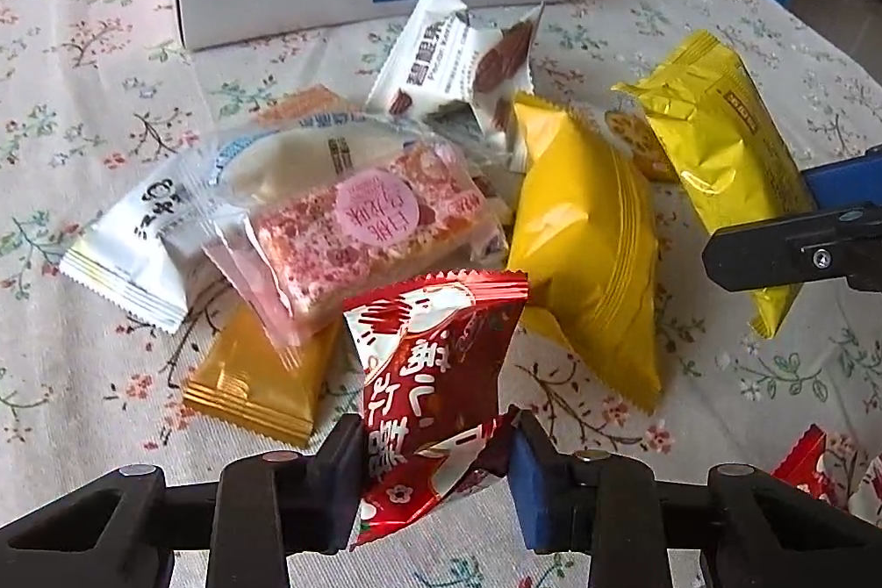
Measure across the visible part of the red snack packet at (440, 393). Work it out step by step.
Real size ≈ 5.3 cm
Edge pixels: (435, 274), (446, 495)
Size in the image = √((446 - 435)² + (495 - 274)²) = 221 px
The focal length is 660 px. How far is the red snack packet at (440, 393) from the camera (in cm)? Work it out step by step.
Depth = focal length · real size / size in the image = 660 · 5.3 / 221 = 15.8 cm
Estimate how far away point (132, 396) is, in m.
0.197
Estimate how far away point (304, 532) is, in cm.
10.0
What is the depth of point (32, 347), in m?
0.200
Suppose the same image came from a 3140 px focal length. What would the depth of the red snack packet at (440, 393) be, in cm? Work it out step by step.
Depth = focal length · real size / size in the image = 3140 · 5.3 / 221 = 75.3 cm
